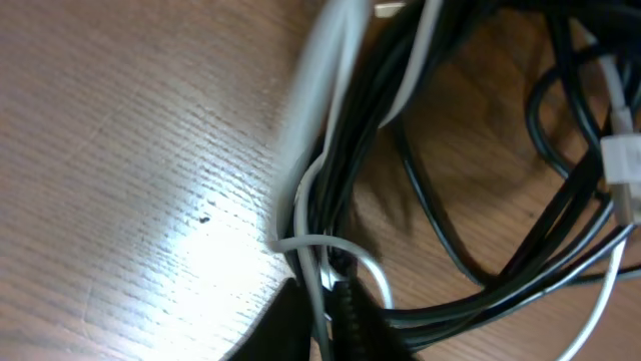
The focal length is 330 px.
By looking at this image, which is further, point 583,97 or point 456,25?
point 583,97

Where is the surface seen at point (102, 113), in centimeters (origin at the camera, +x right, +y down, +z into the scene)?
(-8.1, -2.5, 11.9)

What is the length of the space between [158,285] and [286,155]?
0.086m

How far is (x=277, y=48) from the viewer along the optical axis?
0.113 metres

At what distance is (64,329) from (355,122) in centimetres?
16.9

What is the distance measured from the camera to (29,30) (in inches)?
4.26

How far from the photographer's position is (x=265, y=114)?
12.1 cm

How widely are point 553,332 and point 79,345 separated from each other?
0.784ft

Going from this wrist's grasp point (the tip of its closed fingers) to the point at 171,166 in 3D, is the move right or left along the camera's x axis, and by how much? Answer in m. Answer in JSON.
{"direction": "left", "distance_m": 0.058}

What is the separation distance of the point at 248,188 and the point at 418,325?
0.088 m

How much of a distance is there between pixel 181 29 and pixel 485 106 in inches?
4.43

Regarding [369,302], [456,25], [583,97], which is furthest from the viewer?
[583,97]

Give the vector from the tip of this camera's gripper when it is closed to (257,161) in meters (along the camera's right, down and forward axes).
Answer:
(-0.024, -0.041, 0.032)

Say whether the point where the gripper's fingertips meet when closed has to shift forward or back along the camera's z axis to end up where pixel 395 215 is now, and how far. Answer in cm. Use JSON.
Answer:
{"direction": "forward", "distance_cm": 4.3}

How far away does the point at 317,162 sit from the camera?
0.112m

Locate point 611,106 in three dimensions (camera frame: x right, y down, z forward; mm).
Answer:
(106, -27, 118)

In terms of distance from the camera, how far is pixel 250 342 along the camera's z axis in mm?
60

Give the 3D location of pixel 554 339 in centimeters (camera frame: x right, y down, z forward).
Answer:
(12.1, 8.3, 16.8)

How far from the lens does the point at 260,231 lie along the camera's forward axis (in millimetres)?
138

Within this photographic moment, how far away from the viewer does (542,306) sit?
0.159 meters

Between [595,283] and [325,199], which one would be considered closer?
[325,199]

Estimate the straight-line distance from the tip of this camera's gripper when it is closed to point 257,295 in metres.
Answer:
0.065

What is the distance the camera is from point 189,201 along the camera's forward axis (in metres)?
0.133

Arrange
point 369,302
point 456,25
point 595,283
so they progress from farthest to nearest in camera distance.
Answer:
point 595,283 → point 456,25 → point 369,302

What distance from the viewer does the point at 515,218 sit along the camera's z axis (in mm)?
141

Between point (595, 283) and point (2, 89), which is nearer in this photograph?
point (2, 89)

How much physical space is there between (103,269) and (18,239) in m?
0.035
